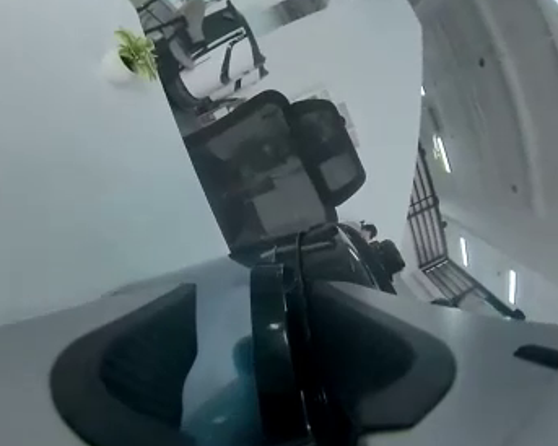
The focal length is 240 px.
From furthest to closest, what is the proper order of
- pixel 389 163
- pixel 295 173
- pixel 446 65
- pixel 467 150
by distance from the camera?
pixel 467 150 > pixel 446 65 > pixel 389 163 > pixel 295 173

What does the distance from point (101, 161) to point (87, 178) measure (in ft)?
0.120

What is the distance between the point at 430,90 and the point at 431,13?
1.944 meters

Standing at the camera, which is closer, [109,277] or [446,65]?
[109,277]

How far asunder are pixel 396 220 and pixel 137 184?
4.165 metres

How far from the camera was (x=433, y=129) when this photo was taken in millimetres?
5726

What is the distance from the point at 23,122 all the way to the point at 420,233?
20.463 ft

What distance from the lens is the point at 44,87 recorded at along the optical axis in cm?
16.5

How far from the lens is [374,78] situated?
122.48 inches

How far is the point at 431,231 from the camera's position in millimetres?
5344

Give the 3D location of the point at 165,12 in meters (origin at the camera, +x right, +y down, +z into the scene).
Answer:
(-1.079, -1.970, 1.636)

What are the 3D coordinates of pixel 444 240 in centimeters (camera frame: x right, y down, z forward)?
(382.3, 54.7, 537.3)

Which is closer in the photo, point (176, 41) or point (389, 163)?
point (176, 41)

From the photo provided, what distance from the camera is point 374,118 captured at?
10.836ft

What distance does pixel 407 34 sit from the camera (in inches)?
113.26

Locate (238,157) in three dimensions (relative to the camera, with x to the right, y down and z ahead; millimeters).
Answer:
(-127, -204, 745)

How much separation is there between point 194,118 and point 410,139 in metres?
3.161

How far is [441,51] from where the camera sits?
4.437 meters

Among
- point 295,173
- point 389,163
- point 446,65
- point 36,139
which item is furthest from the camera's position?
point 446,65

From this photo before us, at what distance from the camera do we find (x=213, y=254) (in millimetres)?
471

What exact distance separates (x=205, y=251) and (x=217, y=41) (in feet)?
7.561

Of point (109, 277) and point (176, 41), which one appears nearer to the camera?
point (109, 277)

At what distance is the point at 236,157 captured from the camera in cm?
74.4
